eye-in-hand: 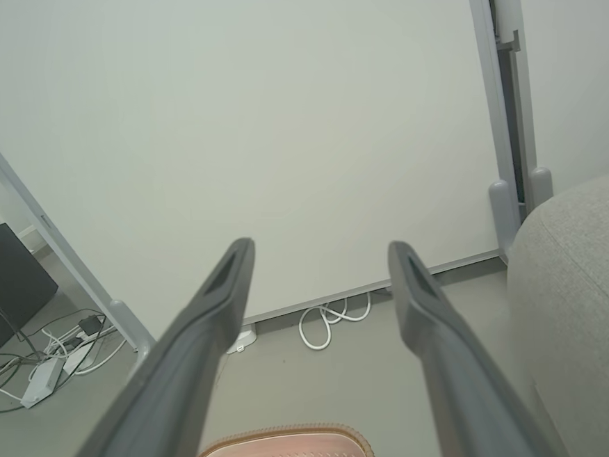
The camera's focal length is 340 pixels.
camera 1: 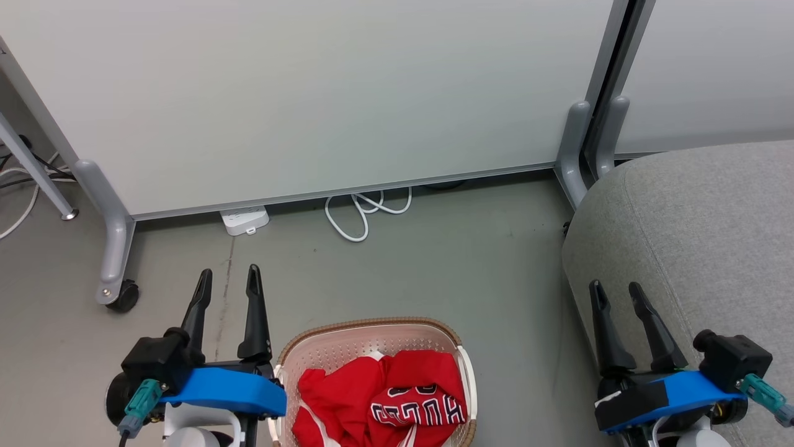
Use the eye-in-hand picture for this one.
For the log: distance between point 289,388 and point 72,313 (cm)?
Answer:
141.8 centimetres
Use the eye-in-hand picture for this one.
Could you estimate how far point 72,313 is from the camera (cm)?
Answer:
165.6 centimetres
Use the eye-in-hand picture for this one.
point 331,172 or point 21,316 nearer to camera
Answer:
Point 331,172
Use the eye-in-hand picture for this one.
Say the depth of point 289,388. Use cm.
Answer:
73.9 centimetres
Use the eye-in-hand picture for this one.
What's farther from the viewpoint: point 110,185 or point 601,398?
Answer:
Point 110,185
